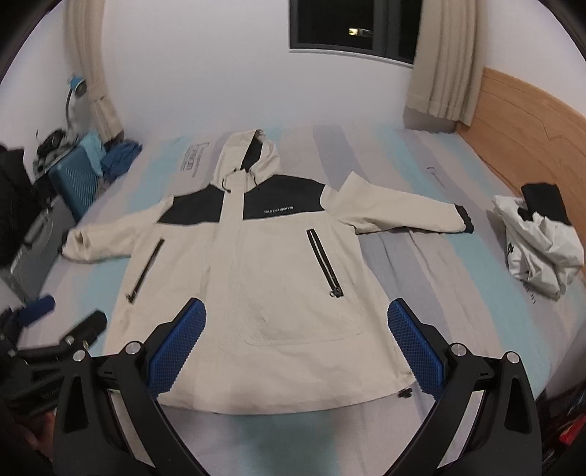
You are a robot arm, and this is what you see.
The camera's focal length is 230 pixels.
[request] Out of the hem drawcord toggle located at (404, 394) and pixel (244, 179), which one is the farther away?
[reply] pixel (244, 179)
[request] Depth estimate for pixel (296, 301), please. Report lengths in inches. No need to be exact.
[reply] roughly 15 inches
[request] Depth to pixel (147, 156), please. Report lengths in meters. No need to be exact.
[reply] roughly 0.84 meters
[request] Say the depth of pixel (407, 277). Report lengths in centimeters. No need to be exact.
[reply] roughly 44 centimeters
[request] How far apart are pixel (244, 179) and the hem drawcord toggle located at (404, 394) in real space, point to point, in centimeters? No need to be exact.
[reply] roughly 67 centimeters
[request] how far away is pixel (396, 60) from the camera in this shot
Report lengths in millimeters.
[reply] roughly 776 millimeters
